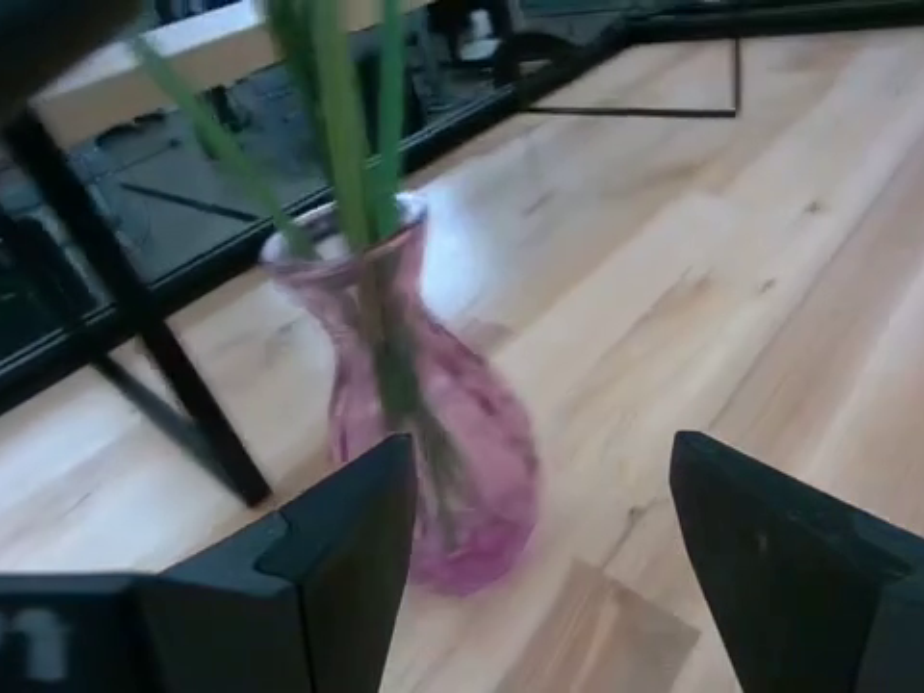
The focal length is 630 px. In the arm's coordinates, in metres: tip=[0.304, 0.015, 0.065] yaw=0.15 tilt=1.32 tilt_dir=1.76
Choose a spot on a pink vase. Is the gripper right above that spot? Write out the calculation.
Pink vase: at (478, 491)
Spot straight below the gripper: (590, 692)
Offset right in the picture ≈ -0.021 m
Offset up in the picture ≈ 0.029 m
Picture right, in the arm's axes = (cos(yaw), sin(yaw)) = (cos(0.15), sin(0.15)) = (0.989, 0.149)
Picture up, in the arm's axes = (-sin(yaw), cos(yaw)) = (-0.149, 0.989)
Move = offset right × picture right + offset up × picture up = -0.021 × (0.989, 0.149) + 0.029 × (-0.149, 0.989) = (-0.025, 0.026) m
Goal = tip + move = (0.304, 0.015) + (-0.025, 0.026) = (0.279, 0.041) m
Distance to move = √((-0.025)² + 0.026²) = 0.036 m
Lined up (within 0.02 m)? 0.036 ≥ 0.02, so no
